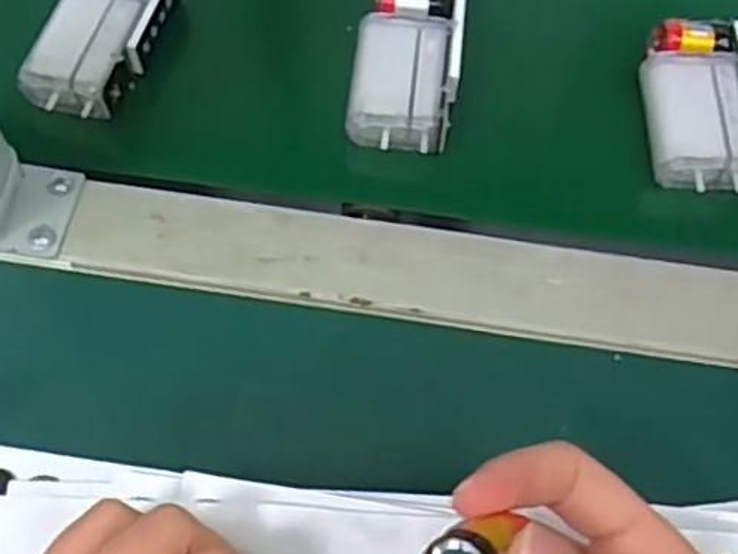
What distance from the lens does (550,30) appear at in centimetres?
86.7

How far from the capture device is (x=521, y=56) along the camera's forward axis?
879 mm

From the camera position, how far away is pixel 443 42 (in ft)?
1.20

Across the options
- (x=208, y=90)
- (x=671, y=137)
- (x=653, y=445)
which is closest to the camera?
(x=653, y=445)

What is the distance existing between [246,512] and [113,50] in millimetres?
203

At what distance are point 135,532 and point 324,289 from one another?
0.12 m

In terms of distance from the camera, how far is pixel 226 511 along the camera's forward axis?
10.77 inches

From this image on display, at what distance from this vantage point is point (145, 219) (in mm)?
344

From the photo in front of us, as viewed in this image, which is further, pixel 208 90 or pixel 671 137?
pixel 208 90

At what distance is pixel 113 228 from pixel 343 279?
0.306 ft

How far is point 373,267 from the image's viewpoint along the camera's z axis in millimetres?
338

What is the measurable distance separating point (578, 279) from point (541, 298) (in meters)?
0.02

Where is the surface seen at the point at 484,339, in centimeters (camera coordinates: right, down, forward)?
(4.3, 2.3, 32.7)

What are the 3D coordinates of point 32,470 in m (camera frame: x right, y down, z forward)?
(-0.113, 0.065, 0.292)

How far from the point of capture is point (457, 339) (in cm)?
32.7

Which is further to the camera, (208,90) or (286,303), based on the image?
(208,90)

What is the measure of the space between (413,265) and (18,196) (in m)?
0.16

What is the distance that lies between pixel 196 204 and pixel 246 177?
0.55 meters

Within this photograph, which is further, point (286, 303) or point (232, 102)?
point (232, 102)

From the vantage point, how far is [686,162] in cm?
34.6

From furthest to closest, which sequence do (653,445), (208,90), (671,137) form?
(208,90), (671,137), (653,445)

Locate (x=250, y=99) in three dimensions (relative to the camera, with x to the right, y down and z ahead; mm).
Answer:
(-118, -177, 867)

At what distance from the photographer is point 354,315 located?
329 millimetres
